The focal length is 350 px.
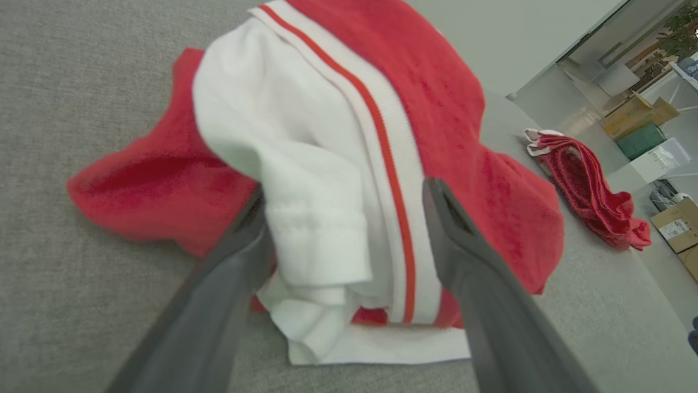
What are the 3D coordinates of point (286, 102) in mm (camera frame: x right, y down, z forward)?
(-20, -31, 110)

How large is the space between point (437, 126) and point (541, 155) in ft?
1.098

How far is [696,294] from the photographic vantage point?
187.3 centimetres

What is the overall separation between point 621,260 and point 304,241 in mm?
457

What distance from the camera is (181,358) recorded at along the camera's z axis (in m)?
0.059

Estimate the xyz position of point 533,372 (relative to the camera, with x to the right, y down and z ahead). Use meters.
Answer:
(0.030, 0.029, 0.058)

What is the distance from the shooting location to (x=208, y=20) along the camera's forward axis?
0.217 metres

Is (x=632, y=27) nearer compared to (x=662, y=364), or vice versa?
(x=662, y=364)

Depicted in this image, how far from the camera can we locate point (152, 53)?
171 millimetres

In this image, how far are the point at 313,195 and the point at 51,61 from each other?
0.145 m

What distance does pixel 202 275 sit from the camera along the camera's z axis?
70 millimetres

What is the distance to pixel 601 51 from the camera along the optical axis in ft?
11.198

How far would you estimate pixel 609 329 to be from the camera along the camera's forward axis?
287 millimetres

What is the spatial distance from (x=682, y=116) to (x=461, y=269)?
12.815ft

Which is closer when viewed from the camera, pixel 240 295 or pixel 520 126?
pixel 240 295

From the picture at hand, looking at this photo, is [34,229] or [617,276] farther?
[617,276]

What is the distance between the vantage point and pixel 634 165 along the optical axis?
2.741 meters

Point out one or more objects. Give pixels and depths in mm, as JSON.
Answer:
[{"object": "cardboard box", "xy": [689, 210], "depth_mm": 2051}]
